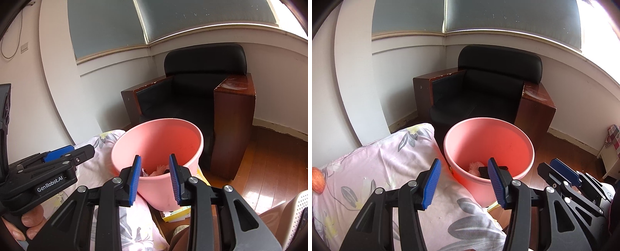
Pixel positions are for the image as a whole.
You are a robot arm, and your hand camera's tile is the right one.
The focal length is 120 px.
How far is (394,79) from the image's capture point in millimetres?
917

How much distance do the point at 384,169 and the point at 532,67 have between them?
1.13 m

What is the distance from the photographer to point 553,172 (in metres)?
0.11

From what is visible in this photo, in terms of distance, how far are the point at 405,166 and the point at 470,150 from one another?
223 millimetres

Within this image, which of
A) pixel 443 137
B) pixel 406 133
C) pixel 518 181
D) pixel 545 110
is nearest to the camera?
pixel 518 181

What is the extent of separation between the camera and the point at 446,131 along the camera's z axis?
2.544 feet

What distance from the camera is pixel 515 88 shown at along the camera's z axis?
86.2cm

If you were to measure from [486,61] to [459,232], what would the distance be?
3.775ft

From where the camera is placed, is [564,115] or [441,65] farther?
[441,65]

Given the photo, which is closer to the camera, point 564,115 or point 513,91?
point 513,91

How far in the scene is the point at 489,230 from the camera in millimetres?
143

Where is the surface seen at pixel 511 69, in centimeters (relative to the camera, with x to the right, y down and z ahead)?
(39.7, -52.7, 86.9)

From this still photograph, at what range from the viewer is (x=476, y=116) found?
688 mm

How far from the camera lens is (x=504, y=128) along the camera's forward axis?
1.173ft

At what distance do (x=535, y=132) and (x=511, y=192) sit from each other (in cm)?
55.7

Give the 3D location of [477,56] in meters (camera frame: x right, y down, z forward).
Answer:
(0.116, -0.706, 0.962)

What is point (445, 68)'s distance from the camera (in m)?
1.45
